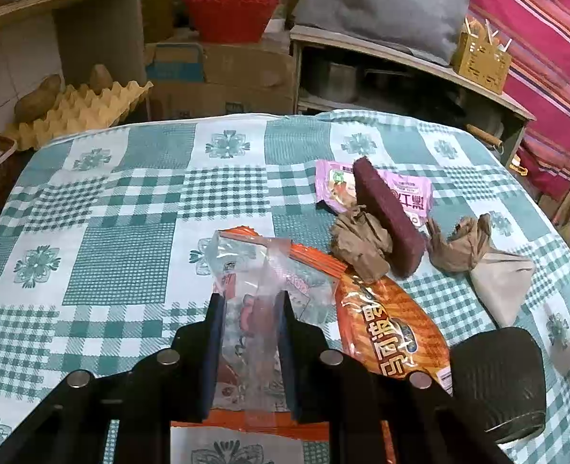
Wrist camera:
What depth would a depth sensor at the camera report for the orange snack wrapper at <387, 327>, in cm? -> Along the camera's viewing axis, the orange snack wrapper at <387, 327> is 17.5 centimeters out.
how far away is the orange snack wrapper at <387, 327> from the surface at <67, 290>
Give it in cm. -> A string stretched from the surface at <67, 290> to the orange snack wrapper at <387, 327> would measure 22.3 centimeters.
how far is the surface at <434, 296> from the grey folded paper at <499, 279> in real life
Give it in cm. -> The direct distance between the grey folded paper at <499, 279> and the surface at <434, 296> works out to 6.8 centimeters.
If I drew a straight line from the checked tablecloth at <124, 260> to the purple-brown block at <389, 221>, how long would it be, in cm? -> The real-world distance between the checked tablecloth at <124, 260> and the purple-brown block at <389, 221> is approximately 18.9 centimeters.
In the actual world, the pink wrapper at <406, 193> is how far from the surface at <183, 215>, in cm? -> The straight-line distance between the pink wrapper at <406, 193> and the surface at <183, 215> is 21.0 centimeters.
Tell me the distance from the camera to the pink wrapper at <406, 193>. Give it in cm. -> The pink wrapper at <406, 193> appears at a camera distance of 27.4 centimeters.
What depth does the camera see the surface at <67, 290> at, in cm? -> The estimated depth of the surface at <67, 290> from the camera is 16.7 centimeters.
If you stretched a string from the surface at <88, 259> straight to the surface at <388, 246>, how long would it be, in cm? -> distance from the surface at <88, 259> to the surface at <388, 246> is roughly 21.8 centimeters
